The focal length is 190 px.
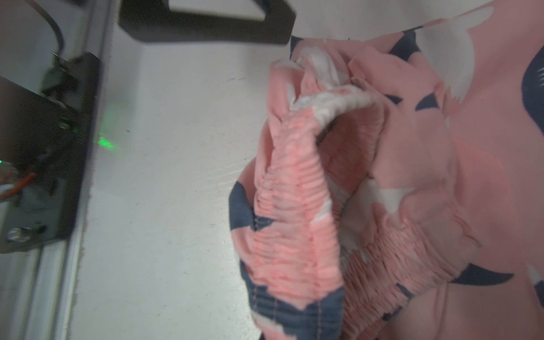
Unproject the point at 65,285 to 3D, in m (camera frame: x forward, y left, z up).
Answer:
(0.165, 0.182, -0.091)

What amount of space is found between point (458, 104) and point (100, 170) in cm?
31.2

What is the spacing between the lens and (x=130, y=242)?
164mm

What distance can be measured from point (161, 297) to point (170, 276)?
0.57 inches

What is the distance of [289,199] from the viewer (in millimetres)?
61

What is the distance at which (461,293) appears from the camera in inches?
4.05

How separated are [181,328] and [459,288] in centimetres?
17.7

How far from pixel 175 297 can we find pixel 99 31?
30.9cm

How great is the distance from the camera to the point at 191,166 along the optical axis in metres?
0.17

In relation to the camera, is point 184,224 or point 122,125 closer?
point 184,224

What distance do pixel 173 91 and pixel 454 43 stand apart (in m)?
0.24

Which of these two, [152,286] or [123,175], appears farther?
[123,175]

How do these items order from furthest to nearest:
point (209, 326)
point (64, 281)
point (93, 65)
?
1. point (93, 65)
2. point (64, 281)
3. point (209, 326)

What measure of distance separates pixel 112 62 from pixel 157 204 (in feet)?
0.60

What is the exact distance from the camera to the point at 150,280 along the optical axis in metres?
0.15

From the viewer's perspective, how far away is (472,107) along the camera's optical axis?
0.13m

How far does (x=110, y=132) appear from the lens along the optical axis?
0.20 m

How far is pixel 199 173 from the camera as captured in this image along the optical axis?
0.537 ft

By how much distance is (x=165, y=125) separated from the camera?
18.5cm

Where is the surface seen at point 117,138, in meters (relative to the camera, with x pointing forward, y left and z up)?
(0.195, 0.162, 0.033)

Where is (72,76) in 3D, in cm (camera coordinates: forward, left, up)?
(21.3, 22.7, 10.1)

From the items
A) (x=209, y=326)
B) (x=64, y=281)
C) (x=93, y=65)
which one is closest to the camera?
(x=209, y=326)
